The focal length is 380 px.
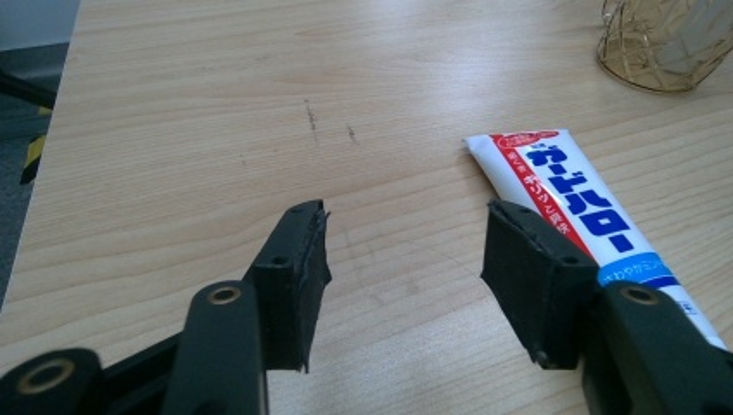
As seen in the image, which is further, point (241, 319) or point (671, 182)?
point (671, 182)

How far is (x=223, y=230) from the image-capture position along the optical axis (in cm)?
18.1

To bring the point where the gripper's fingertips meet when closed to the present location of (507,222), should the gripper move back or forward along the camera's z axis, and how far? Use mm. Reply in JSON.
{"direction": "back", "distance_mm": 22}

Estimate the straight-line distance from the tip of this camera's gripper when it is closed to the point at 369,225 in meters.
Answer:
0.071

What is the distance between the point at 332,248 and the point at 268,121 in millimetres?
98

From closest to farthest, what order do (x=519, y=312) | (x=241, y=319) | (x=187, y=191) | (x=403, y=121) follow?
(x=241, y=319), (x=519, y=312), (x=187, y=191), (x=403, y=121)

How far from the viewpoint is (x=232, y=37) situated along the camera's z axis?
11.10 inches

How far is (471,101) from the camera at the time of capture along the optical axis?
0.243 m

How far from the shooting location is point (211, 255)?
6.81 inches

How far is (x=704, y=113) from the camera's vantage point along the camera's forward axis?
0.242 meters

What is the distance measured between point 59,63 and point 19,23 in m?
0.123

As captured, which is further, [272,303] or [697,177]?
[697,177]

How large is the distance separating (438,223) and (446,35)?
0.582 ft

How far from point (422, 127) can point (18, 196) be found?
49.19 inches

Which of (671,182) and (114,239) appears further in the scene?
(671,182)

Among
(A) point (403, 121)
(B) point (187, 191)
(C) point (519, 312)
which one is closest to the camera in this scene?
(C) point (519, 312)

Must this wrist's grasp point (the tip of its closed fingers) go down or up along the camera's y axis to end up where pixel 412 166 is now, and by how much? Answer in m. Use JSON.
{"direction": "up", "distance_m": 0.030}

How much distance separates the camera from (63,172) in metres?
0.201

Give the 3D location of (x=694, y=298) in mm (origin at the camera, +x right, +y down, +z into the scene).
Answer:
(146, 40, 166)

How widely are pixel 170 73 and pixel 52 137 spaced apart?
8.0cm

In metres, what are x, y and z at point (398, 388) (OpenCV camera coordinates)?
(0.012, 0.068, 0.141)

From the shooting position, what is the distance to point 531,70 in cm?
26.5

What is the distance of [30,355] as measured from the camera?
14.6 cm

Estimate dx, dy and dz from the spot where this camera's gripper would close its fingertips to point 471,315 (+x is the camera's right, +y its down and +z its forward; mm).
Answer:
(34, 38, 45)

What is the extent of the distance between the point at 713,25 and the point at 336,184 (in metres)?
0.233

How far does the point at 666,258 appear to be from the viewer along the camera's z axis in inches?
6.98

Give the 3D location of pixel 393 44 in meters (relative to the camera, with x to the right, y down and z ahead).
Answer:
(0.020, -0.123, 0.280)
